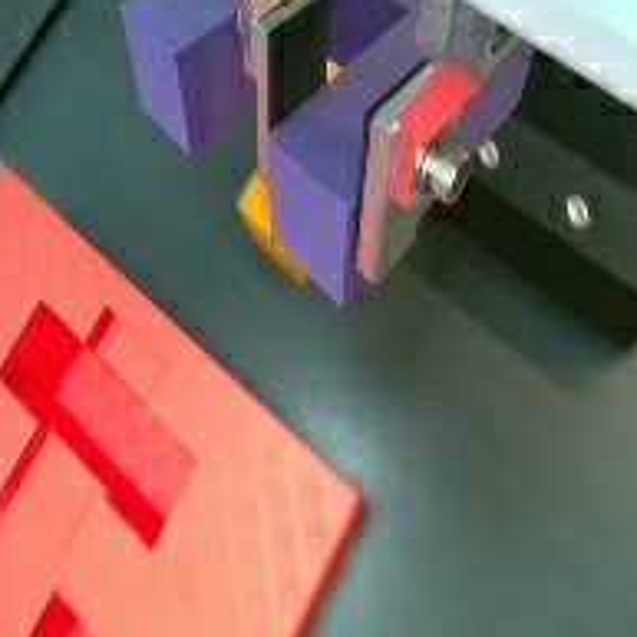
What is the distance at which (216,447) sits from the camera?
0.22m

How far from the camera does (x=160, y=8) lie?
0.16m

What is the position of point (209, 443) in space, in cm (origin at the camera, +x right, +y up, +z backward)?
(-4.7, -4.0, -22.2)

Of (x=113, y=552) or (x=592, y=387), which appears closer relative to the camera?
(x=113, y=552)

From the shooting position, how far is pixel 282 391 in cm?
27.8

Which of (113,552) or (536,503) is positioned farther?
(536,503)

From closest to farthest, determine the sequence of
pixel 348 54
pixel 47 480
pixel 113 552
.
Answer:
pixel 348 54, pixel 113 552, pixel 47 480

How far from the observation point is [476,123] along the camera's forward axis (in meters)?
0.16

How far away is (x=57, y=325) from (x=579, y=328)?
0.883 feet

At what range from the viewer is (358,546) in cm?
25.6

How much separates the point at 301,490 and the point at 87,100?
25.1 centimetres

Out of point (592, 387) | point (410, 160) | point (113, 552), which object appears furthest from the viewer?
point (592, 387)

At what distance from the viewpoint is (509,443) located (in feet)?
0.85

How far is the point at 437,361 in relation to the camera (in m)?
0.27

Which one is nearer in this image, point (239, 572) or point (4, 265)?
point (239, 572)

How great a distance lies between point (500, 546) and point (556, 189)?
0.14 m

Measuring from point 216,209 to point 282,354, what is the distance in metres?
0.08

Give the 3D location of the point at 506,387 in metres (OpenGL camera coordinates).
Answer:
(0.095, -0.026, -0.264)

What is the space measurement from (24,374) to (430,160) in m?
0.24

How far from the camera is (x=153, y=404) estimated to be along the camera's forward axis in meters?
0.23

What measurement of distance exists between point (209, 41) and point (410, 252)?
0.16 m

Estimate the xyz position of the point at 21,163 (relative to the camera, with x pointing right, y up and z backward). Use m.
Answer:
(-0.197, 0.077, -0.333)

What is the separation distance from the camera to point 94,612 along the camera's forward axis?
0.21 metres
